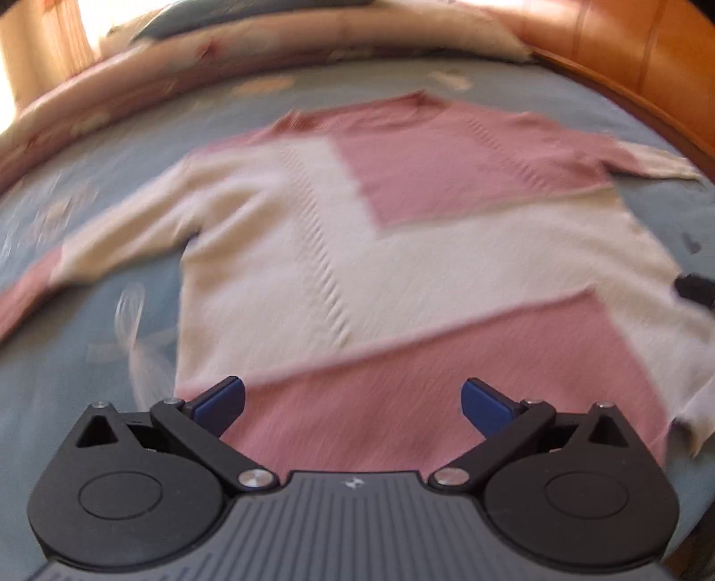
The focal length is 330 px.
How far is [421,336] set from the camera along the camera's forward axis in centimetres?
19.4

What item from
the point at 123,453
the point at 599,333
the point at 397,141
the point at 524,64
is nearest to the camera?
the point at 123,453

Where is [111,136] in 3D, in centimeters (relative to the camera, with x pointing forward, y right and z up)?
(54.1, -55.7, 37.9)

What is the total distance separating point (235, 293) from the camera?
22.0 centimetres

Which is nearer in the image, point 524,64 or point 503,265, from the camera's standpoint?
point 503,265

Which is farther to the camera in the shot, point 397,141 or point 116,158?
point 116,158

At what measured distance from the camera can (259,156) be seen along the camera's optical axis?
0.345 m

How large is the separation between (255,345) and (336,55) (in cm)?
82.9

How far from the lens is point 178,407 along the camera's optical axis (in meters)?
0.090

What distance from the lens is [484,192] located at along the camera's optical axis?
281 mm

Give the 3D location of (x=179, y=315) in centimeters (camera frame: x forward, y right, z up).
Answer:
(20.7, -11.9, -1.0)

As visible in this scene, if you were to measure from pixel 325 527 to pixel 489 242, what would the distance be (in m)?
0.238

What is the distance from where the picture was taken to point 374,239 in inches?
9.83

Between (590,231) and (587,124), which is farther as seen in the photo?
(587,124)

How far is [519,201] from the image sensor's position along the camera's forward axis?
0.886 feet

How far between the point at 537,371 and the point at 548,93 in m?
0.720

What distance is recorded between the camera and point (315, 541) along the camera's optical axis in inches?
1.68

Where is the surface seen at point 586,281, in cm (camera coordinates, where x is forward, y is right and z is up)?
(21.1, 18.1, 1.6)

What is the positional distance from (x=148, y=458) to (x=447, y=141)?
0.398 meters

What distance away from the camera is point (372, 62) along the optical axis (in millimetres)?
678

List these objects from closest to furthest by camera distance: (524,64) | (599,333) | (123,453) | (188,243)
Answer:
(123,453) → (599,333) → (188,243) → (524,64)

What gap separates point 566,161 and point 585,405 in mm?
288

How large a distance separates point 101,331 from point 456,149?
39.2 cm
